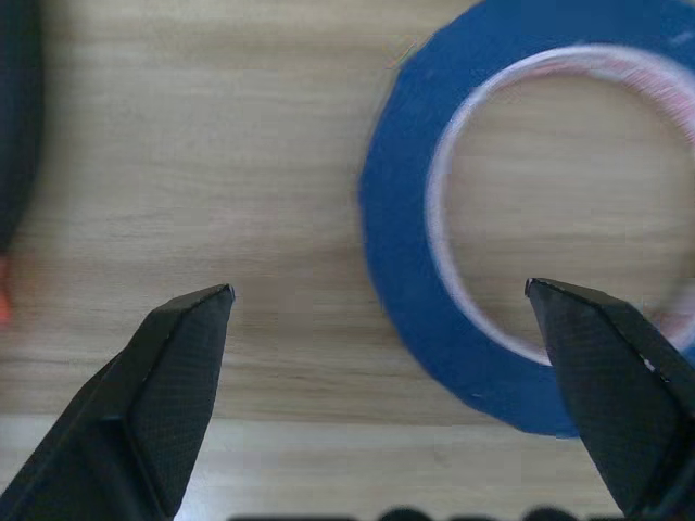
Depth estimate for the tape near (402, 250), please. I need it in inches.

4.5 inches or so.

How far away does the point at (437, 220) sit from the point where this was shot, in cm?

11.6 centimeters.

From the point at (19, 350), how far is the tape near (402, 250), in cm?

Around 10.7 centimeters, point to point.

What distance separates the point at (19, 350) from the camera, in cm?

It's about 11.4 centimeters away.

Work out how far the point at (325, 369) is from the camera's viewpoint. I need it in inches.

I'd say 4.7 inches.

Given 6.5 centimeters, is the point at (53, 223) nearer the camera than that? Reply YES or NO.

NO

